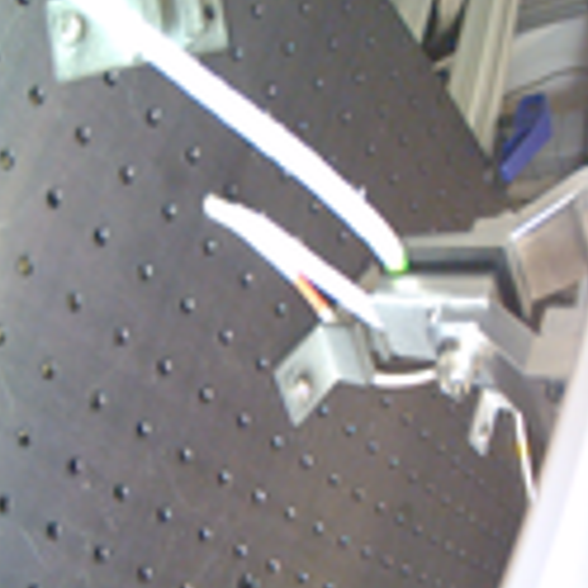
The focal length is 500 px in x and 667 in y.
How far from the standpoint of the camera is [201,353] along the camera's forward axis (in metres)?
0.250

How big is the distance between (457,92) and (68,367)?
36.7 cm

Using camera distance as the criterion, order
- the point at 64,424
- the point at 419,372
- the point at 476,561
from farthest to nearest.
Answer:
the point at 476,561 → the point at 419,372 → the point at 64,424

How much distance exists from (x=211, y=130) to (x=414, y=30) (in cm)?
35.8

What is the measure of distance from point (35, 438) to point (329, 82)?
0.719ft

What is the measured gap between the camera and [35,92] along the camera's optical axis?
205mm

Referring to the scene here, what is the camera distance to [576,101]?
102.6cm

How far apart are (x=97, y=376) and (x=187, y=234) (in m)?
0.068

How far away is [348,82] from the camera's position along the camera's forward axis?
0.999 ft

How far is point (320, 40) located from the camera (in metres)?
0.290

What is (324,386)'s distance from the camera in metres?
0.294

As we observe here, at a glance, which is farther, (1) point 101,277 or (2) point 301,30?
(2) point 301,30

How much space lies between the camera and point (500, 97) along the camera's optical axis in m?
0.438

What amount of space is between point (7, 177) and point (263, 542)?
0.646 feet

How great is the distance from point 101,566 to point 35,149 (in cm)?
14.9

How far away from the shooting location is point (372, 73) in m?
0.317

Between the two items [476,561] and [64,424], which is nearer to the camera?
[64,424]

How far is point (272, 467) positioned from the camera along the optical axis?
0.910 ft

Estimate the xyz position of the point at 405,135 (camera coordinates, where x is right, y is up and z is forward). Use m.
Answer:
(0.077, 0.083, 0.337)

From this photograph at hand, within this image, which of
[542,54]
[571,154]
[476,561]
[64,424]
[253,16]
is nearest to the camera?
[64,424]

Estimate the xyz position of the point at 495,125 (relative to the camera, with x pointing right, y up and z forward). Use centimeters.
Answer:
(18.7, 11.7, 43.5)

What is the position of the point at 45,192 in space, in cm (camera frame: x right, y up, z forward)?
(-10.9, 3.4, 20.1)
